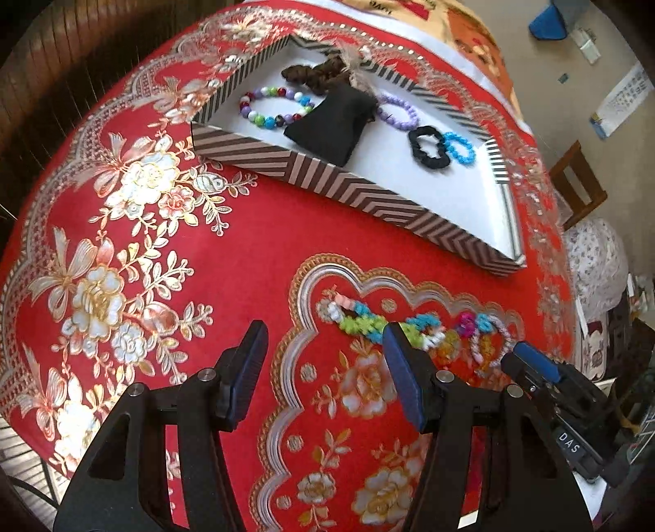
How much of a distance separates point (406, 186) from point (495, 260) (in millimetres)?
114

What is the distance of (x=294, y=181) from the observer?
0.18 m

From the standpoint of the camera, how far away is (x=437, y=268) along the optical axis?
0.21 metres

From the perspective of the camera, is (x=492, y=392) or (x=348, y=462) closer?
(x=492, y=392)

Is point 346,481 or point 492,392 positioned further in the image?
point 346,481

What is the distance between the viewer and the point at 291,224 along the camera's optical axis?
0.18 meters

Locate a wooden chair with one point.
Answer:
[577, 184]

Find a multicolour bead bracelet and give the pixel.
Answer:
[274, 109]

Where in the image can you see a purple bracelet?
[399,110]

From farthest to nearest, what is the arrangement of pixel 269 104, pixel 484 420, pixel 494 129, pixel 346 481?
1. pixel 494 129
2. pixel 269 104
3. pixel 346 481
4. pixel 484 420

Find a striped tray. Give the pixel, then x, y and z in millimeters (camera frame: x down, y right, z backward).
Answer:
(360, 196), at (-52, 27, -178)

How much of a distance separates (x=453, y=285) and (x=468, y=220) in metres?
0.09

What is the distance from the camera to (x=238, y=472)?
11.7cm

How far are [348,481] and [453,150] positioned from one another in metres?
0.37

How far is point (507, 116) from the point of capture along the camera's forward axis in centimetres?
37.0

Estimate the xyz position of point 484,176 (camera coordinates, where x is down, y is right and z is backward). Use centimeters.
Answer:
(-12.9, 22.6, -28.7)

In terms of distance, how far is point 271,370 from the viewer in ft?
0.48

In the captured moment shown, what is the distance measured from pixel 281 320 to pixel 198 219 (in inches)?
3.55

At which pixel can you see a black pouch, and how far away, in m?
(331, 122), 0.181 m

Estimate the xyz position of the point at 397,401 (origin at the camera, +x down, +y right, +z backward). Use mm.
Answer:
(99, 54, -163)

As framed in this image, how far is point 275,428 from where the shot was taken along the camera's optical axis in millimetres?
135

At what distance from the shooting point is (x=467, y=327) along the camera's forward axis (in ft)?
0.64
